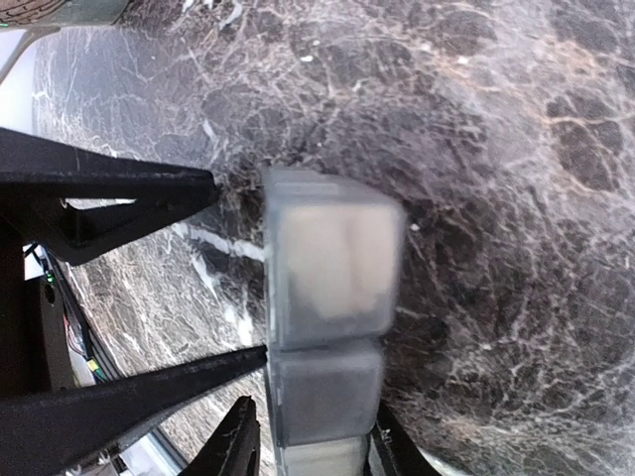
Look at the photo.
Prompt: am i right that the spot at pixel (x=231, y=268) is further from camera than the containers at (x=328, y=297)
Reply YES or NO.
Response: YES.

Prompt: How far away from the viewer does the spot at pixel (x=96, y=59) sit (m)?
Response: Approx. 0.165 m.

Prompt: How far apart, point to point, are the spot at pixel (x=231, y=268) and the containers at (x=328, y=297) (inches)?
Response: Approx. 2.6 in.

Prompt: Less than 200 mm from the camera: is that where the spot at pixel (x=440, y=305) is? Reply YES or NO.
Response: YES.

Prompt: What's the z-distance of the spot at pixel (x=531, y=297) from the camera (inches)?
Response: Approx. 2.4 in.

